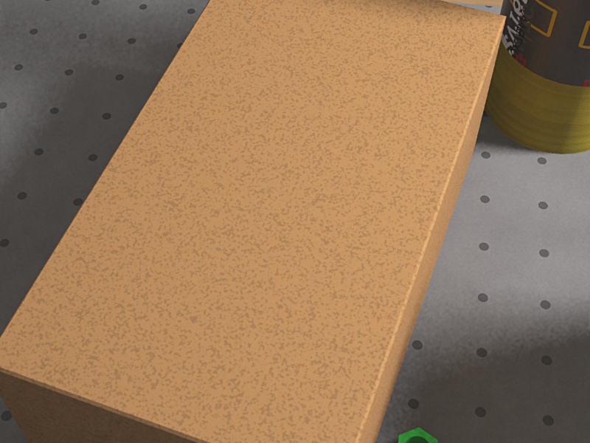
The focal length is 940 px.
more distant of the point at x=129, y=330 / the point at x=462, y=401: The point at x=462, y=401.
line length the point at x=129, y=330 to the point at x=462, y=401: 12.7 cm.
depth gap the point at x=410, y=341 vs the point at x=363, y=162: 4.7 cm.
